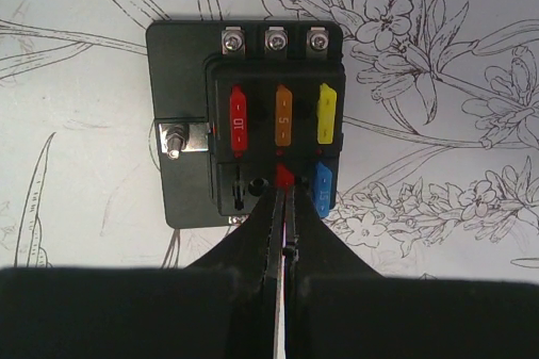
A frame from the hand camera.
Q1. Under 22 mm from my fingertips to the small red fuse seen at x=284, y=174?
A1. Yes.

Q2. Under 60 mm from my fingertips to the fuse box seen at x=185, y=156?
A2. Yes.

